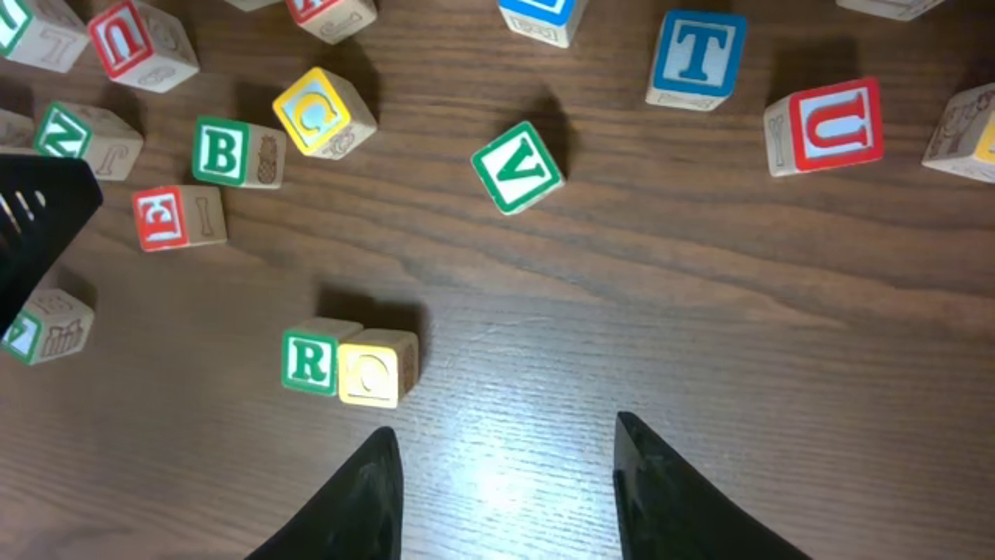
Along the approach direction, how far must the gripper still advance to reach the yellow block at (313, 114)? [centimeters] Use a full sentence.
Moving straight along its axis, the tool tip reaches the level of the yellow block at (313, 114) after 16.7cm.
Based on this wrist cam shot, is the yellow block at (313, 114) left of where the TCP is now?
yep
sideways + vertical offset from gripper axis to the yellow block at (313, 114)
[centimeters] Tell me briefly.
Go 8.3cm to the left and 4.4cm up.
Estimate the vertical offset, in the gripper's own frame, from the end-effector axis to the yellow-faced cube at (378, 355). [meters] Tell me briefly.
Move 0.061m down.
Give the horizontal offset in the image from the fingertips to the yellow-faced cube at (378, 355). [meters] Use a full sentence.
The lateral offset of the yellow-faced cube at (378, 355) from the gripper fingertips is 0.054m to the left.
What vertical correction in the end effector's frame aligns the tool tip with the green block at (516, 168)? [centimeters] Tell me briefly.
The gripper should go 2.4cm up.
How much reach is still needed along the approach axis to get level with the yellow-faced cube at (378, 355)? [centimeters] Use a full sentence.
Along the tool axis, the yellow-faced cube at (378, 355) sits beyond the tool tip by 12.9cm.
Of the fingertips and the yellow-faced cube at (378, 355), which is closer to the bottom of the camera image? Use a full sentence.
The fingertips are nearer the bottom of the camera image than the yellow-faced cube at (378, 355).
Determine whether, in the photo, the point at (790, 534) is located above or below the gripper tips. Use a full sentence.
The point at (790, 534) appears below the gripper tips in the photo.
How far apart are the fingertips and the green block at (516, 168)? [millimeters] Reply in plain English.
Straight-line range from the fingertips to the green block at (516, 168): 144mm.
